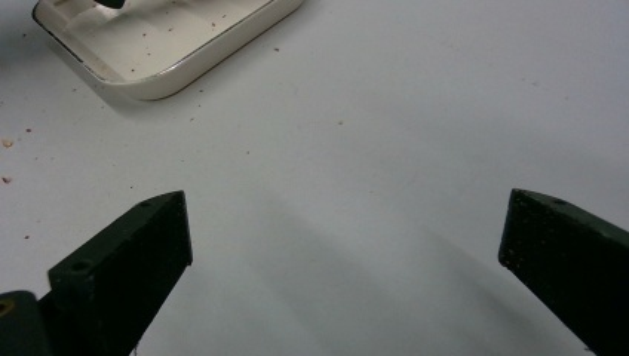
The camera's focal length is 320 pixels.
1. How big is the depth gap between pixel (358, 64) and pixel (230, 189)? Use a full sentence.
Depth-wise, pixel (358, 64) exceeds pixel (230, 189) by 35 millimetres.
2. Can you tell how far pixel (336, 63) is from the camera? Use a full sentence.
Pixel (336, 63) appears at a camera distance of 179 millimetres.
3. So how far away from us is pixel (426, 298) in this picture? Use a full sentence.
Looking through the camera, pixel (426, 298) is about 108 millimetres away.
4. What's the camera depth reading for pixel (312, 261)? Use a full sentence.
The camera is separated from pixel (312, 261) by 120 millimetres.
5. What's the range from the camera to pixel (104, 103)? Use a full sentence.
Pixel (104, 103) has a depth from the camera of 183 millimetres.
